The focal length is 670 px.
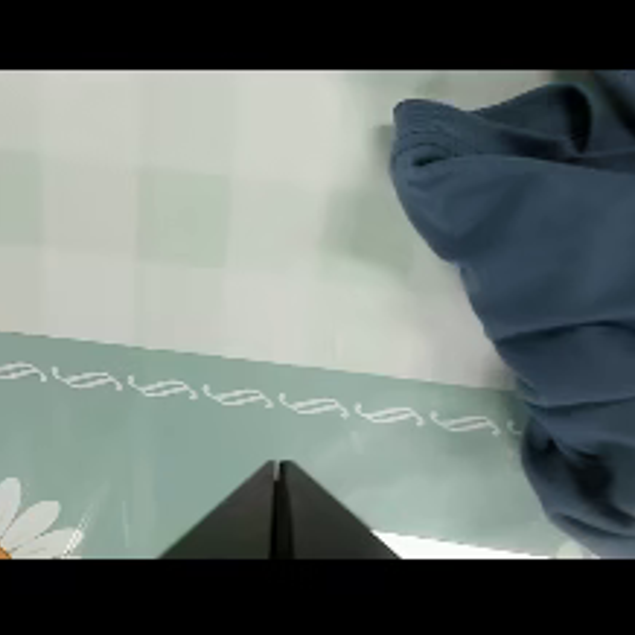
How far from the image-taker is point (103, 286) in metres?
0.30

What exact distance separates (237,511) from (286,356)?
169 mm

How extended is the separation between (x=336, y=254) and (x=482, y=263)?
0.06 meters

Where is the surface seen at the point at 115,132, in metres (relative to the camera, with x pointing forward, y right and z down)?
(0.283, -0.086, -0.079)

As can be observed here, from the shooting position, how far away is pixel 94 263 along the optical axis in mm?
300

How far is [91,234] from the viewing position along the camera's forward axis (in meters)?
0.29

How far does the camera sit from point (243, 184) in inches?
11.51

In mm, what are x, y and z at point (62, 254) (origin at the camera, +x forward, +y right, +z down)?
(298, -115, -29)

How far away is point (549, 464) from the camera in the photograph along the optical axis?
0.32 m

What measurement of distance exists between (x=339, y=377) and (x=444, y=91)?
0.13 metres

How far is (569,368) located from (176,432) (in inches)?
7.25

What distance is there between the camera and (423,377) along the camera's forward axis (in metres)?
0.33

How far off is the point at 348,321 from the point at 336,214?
50mm

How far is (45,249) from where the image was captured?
297 mm

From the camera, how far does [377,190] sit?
0.30m

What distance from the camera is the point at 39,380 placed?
1.040 feet

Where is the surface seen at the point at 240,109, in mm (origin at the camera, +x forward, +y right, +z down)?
(282, -32, -87)

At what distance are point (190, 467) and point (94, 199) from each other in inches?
5.53
